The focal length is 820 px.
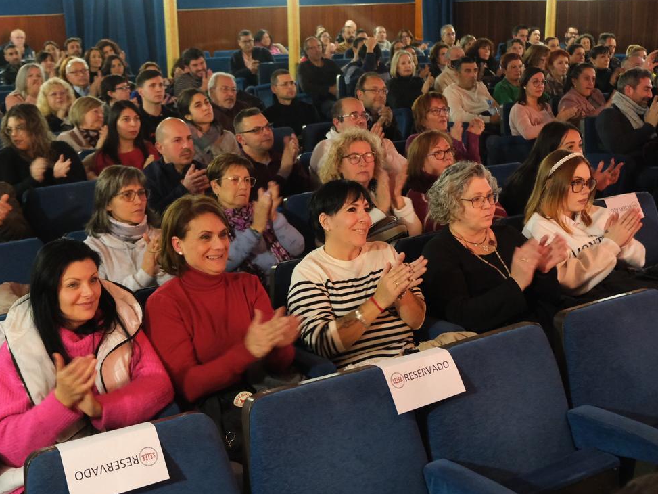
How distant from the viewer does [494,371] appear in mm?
1964

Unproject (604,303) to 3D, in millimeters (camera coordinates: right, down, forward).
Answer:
(731, 150, 2208)

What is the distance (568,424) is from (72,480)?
120 cm

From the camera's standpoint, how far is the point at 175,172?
12.6ft

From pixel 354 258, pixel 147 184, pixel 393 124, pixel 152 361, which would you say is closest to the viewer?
pixel 152 361

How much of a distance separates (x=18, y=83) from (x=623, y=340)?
17.5 feet

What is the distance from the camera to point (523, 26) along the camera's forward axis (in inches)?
561

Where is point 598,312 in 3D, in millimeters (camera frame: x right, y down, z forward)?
(707, 171, 2184)

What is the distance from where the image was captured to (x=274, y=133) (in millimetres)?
5229

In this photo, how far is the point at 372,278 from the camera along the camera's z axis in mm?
2611

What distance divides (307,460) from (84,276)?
0.72 metres

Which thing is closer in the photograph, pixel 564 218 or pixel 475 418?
pixel 475 418

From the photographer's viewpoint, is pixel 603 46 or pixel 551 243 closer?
pixel 551 243

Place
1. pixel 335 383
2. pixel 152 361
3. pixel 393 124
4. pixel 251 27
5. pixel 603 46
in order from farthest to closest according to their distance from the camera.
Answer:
pixel 251 27 > pixel 603 46 > pixel 393 124 > pixel 152 361 > pixel 335 383

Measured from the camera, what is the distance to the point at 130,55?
12.0m

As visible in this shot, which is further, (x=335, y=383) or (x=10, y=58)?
(x=10, y=58)

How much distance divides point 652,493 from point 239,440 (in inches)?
57.8

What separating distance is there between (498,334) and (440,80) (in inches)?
210

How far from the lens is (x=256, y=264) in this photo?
3.15 metres

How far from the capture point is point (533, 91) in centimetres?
571

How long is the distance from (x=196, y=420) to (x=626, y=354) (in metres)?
1.20

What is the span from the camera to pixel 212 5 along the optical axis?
13.9 m

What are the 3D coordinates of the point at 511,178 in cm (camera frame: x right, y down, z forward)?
(84, -31, 380)
